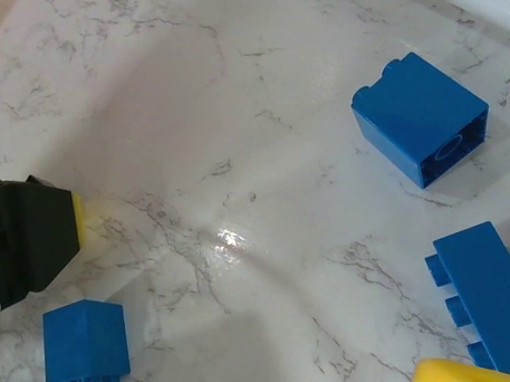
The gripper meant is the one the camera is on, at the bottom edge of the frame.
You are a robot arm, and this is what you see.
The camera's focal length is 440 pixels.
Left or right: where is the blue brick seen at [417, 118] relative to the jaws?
Right.
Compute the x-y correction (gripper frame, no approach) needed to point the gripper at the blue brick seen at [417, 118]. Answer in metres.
Right: 0.085 m, up: 0.034 m.
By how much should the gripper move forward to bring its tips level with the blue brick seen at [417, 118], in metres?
~0.098 m.
